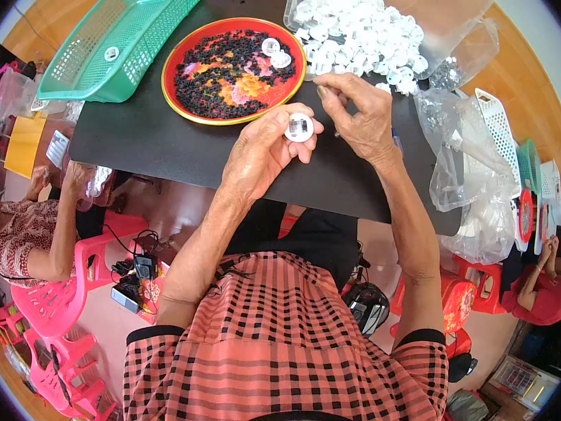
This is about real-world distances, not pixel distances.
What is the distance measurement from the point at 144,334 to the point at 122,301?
626 mm

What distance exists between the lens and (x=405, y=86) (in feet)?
0.972

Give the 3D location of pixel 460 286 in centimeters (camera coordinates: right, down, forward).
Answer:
(83.5, 35.9, 69.8)

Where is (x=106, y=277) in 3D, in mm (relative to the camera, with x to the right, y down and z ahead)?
(-831, 330, 748)

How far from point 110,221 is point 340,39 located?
4.169 ft

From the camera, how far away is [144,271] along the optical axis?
1.974 feet

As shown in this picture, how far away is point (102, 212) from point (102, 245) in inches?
6.14

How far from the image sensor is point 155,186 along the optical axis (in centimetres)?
98.7

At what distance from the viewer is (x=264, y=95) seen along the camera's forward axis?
288 millimetres

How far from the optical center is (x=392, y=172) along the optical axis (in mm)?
241

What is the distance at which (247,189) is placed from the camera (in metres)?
0.239

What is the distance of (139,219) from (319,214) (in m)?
1.008

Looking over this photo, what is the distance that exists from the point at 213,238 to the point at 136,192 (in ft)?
3.389

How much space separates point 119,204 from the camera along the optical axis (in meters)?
1.003

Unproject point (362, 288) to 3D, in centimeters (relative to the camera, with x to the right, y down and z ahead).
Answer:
(30.8, 29.5, 73.8)

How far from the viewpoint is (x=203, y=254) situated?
0.278m

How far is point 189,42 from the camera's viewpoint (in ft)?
0.860

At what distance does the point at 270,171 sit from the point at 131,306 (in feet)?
2.515
